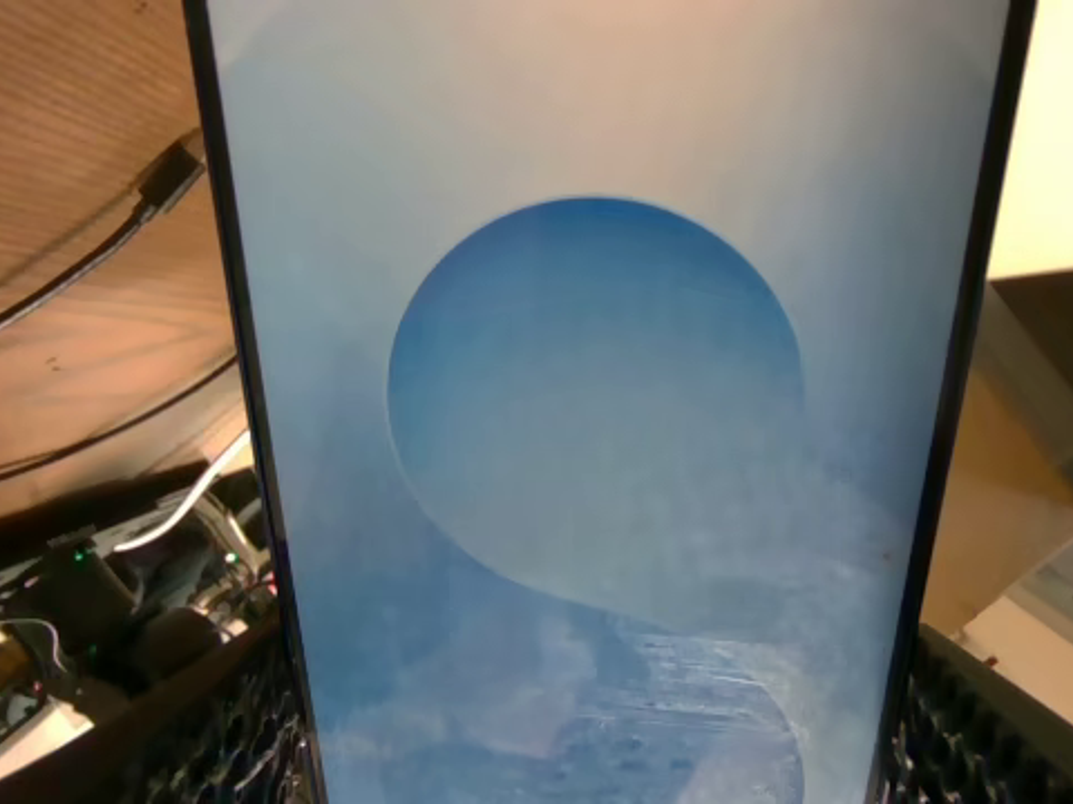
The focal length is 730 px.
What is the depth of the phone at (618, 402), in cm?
7.4
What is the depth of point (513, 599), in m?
0.081
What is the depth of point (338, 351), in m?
0.072
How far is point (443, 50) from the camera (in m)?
0.063
